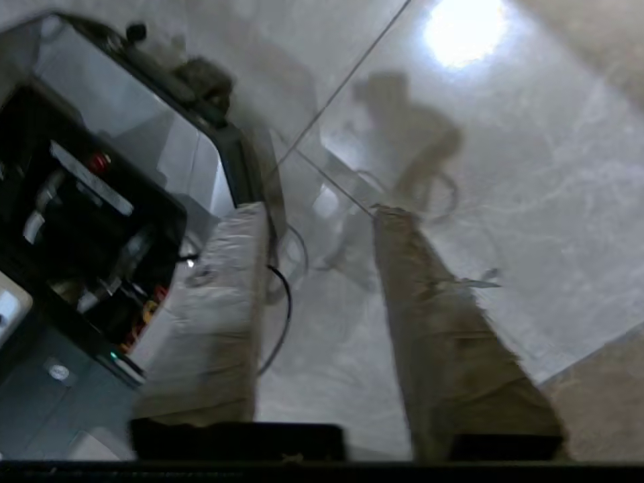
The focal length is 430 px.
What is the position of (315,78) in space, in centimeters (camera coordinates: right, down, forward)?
(-1.0, -23.3, 61.7)

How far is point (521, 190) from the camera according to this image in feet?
2.01

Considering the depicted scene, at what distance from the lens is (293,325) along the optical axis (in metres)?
0.81

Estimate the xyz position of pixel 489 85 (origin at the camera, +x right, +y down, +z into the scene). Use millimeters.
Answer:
(215, -201, 573)

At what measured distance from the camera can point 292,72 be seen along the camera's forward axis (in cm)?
62.1

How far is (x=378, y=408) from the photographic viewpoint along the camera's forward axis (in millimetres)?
841

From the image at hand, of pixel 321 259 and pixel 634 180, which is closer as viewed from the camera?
pixel 634 180

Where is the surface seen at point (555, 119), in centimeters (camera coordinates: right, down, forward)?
(29.7, -15.6, 57.2)

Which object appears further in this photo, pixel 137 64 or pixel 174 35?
pixel 174 35

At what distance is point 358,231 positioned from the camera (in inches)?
27.34

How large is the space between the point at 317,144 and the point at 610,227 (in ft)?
1.37

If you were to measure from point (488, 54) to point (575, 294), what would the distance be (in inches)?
14.33

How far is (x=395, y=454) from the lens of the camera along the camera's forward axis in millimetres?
885

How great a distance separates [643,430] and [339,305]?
0.43m

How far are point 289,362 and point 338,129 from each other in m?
0.47

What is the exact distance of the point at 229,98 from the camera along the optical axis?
25.71 inches

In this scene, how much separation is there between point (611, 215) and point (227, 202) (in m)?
0.51

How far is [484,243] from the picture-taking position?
2.141 feet

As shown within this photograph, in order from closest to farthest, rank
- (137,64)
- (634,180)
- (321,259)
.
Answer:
(137,64), (634,180), (321,259)

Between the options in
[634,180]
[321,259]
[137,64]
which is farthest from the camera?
[321,259]

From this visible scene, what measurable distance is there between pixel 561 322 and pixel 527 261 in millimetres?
113

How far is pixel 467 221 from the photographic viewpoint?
646mm
